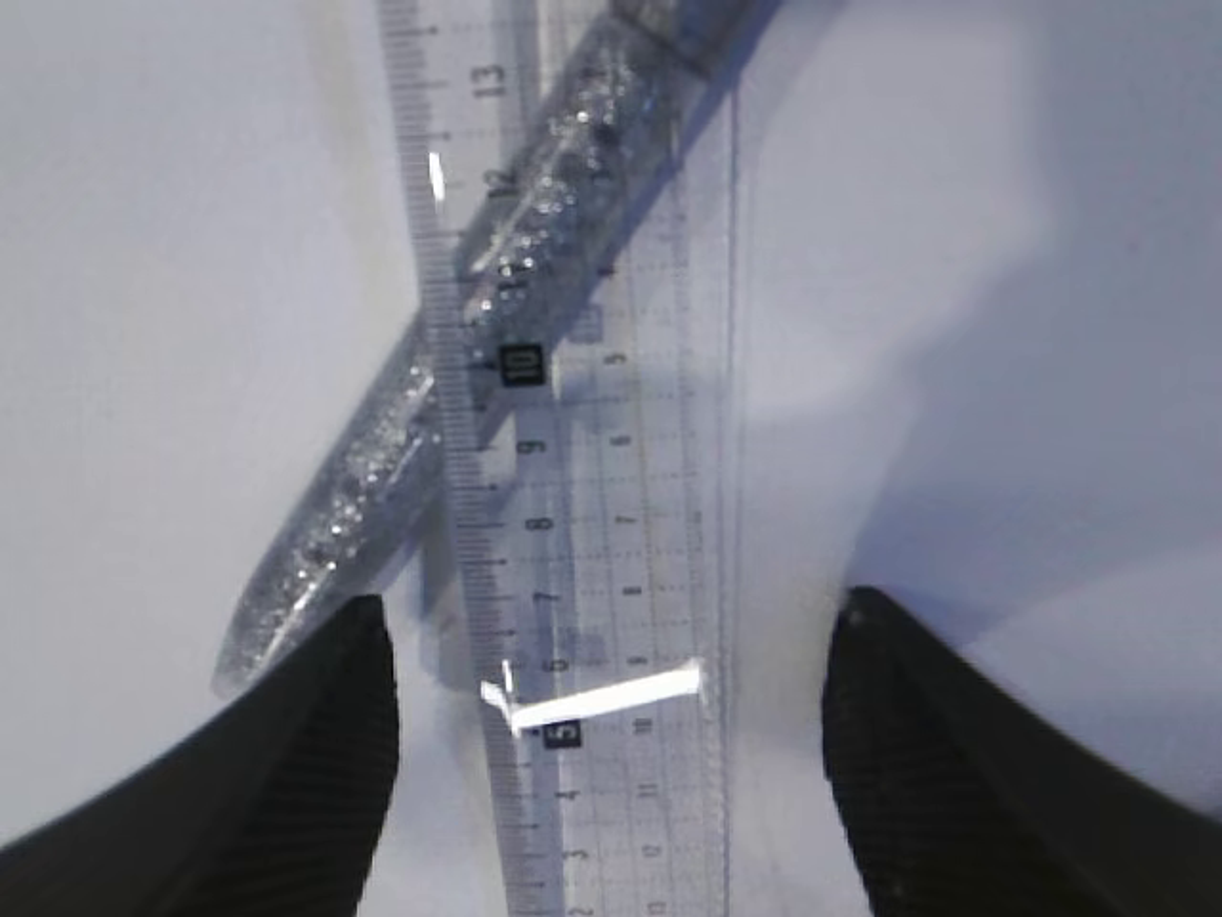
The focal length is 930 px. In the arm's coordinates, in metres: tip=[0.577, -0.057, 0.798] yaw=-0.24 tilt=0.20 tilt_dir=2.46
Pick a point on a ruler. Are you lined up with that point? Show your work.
Ruler: pixel (650, 633)
Spot straight below the gripper: (607, 614)
Error right in the image: about 0.005 m
Error up in the image: about -0.004 m
Image right, in the arm's axes = (cos(yaw), sin(yaw)) = (cos(-0.24), sin(-0.24)) = (0.971, -0.238)
Image up, in the arm's axes = (-sin(yaw), cos(yaw)) = (0.238, 0.971)
Move = error right * image right + error up * image up = 0.005 * (0.971, -0.238) + (-0.004) * (0.238, 0.971) = (0.004, -0.005) m
New position = tip + move = (0.577, -0.057) + (0.004, -0.005) = (0.581, -0.062) m
Distance to move = sqrt(0.004^2 + (-0.005)^2) = 0.006 m
Lined up (within 0.02 m)? 0.006 < 0.02, so yes
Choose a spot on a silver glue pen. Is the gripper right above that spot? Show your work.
Silver glue pen: pixel (392, 444)
Spot straight below the gripper: (607, 614)
Error right in the image: about -0.026 m
Error up in the image: about 0.022 m
Image right, in the arm's axes = (cos(yaw), sin(yaw)) = (cos(-0.24), sin(-0.24)) = (0.971, -0.238)
Image up, in the arm's axes = (-sin(yaw), cos(yaw)) = (0.238, 0.971)
Move = error right * image right + error up * image up = -0.026 * (0.971, -0.238) + 0.022 * (0.238, 0.971) = (-0.020, 0.028) m
New position = tip + move = (0.577, -0.057) + (-0.020, 0.028) = (0.557, -0.029) m
Distance to move = sqrt((-0.020)^2 + 0.028^2) = 0.034 m
Lined up (within 0.02 m)? 0.034 >= 0.02, so no
